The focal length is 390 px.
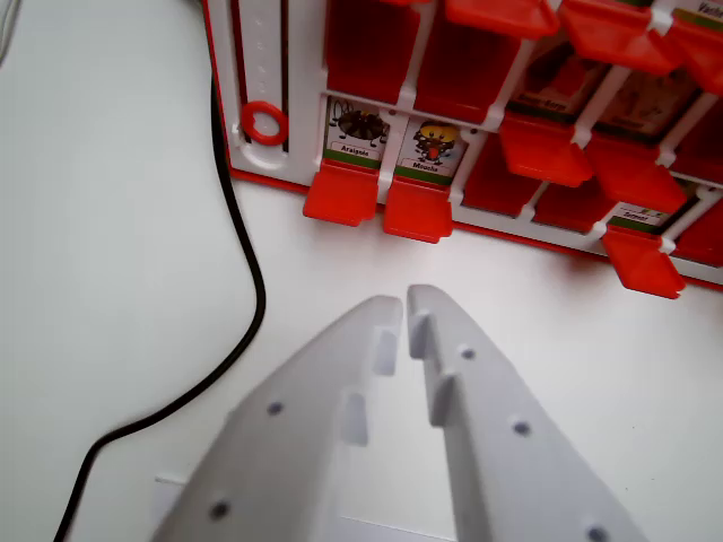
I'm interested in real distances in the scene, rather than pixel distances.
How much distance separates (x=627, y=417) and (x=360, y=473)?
5.52 inches

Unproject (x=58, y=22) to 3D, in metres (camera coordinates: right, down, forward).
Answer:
(-0.145, -0.112, 0.181)

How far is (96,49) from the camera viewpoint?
183mm

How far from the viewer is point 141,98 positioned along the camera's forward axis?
0.185 metres

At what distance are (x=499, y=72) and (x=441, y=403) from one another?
0.348 ft

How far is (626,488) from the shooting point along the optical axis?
205 mm

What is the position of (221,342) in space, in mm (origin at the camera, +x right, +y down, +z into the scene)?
(-72, 42, 196)

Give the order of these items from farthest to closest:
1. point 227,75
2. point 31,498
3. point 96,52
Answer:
point 31,498 → point 96,52 → point 227,75

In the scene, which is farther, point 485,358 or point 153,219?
point 153,219

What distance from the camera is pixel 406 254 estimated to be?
0.193 meters

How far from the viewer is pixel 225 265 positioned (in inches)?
7.57

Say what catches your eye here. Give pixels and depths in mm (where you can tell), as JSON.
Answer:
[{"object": "black cable", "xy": [251, 258]}, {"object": "red-and-white game board", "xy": [262, 68], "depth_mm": 140}]

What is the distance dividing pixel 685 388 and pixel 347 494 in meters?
0.182

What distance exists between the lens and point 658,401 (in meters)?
0.201

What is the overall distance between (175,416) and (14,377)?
0.085m

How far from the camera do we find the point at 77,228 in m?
0.190

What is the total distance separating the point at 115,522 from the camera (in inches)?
8.02

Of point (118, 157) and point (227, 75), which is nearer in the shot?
point (227, 75)
